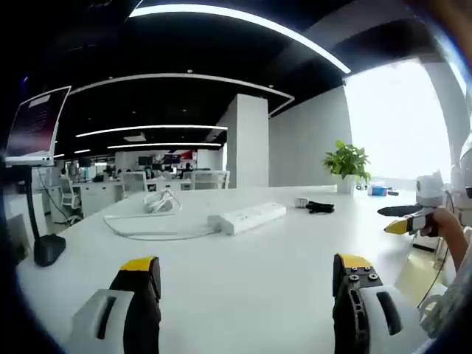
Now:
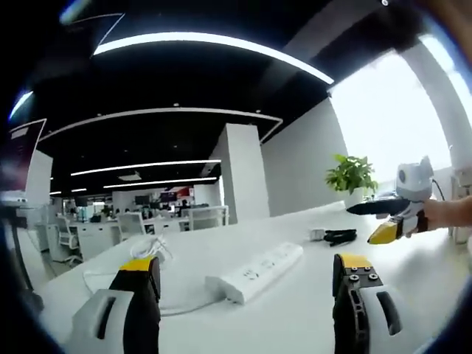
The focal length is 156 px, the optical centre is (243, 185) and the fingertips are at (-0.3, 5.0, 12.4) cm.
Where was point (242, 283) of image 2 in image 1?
[234, 220]
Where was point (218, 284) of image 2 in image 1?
[217, 220]
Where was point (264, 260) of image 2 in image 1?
[253, 210]
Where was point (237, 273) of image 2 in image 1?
[232, 213]
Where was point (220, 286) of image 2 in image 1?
[218, 222]
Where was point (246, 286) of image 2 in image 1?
[237, 223]
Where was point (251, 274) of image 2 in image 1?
[242, 216]
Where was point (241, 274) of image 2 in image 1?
[234, 215]
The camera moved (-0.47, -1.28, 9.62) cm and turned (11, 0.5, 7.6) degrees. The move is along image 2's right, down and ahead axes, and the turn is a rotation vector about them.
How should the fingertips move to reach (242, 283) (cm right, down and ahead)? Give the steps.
In image 1: (234, 220)
Lens distortion: too large to triangulate
Depth ≈ 19.3 cm
Right of the camera ≈ -0.2 cm
Down from the camera ≈ 14.0 cm
From the fingertips = (right, down, depth) - fingertips = (-0.2, 14.0, 19.3) - (-0.3, 5.0, 12.4) = (0.1, 9.0, 6.9) cm
Would the fingertips close on that exact spot? no
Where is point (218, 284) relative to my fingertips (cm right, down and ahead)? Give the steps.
In image 1: (217, 220)
Lens distortion: too large to triangulate
Depth ≈ 20.6 cm
Right of the camera ≈ -3.8 cm
Down from the camera ≈ 15.3 cm
From the fingertips = (right, down, depth) - fingertips = (-3.8, 15.3, 20.6) - (-0.3, 5.0, 12.4) = (-3.5, 10.3, 8.2) cm
Would the fingertips close on that exact spot? no
